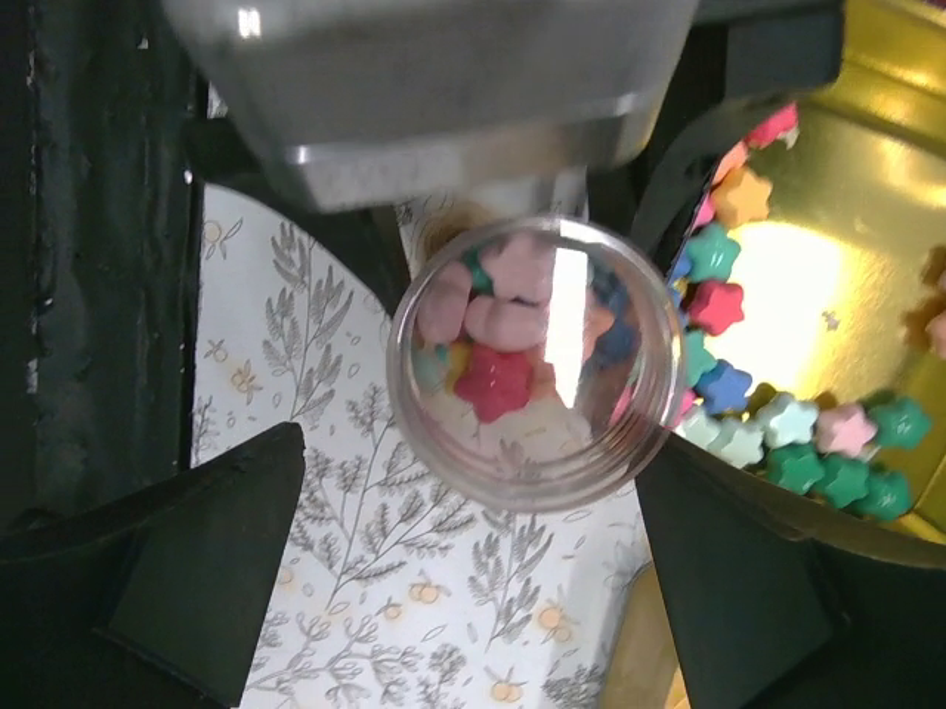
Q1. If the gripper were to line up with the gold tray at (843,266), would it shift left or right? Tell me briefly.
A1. Looks like right.

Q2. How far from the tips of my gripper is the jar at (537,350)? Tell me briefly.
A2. Estimated at 44mm.

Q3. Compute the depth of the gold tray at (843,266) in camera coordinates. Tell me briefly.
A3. That's 242mm.

